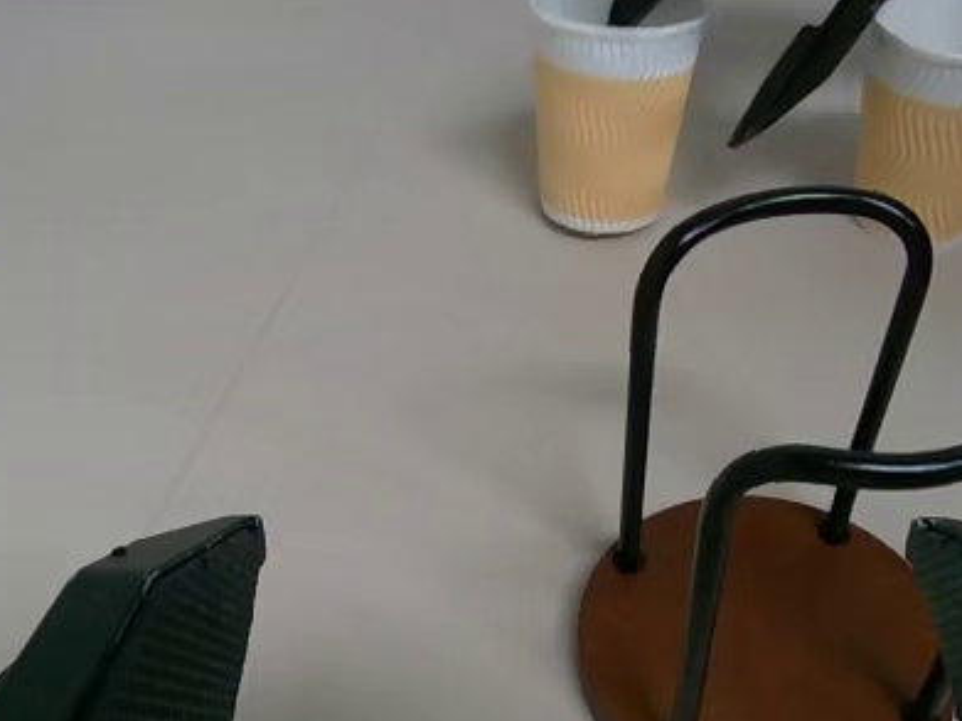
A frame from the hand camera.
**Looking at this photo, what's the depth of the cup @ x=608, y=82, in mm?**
Approx. 362 mm

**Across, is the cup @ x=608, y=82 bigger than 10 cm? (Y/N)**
N

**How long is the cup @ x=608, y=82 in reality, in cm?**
Approx. 8 cm

